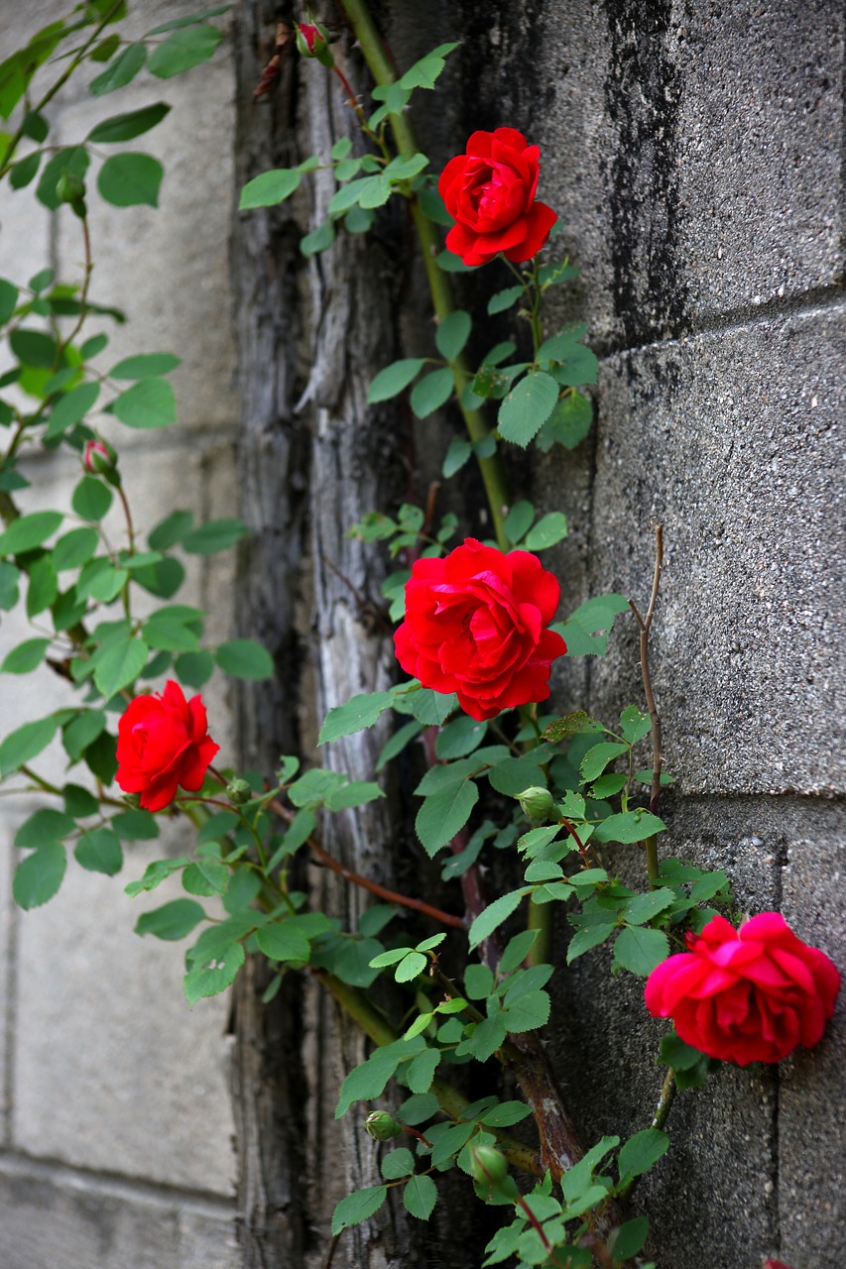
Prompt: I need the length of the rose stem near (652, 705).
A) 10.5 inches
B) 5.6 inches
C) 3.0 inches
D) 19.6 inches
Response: B) 5.6 inches

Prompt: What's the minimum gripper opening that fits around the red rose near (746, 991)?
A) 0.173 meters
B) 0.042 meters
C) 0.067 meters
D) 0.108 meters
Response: C) 0.067 meters

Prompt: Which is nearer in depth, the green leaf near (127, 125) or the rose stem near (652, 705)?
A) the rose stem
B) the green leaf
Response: A) the rose stem

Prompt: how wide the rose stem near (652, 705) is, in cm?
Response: 0.4 centimeters

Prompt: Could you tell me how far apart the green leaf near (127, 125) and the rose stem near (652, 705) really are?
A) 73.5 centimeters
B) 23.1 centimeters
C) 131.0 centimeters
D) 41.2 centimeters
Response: D) 41.2 centimeters

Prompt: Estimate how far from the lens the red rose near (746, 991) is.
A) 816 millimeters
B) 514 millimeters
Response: B) 514 millimeters

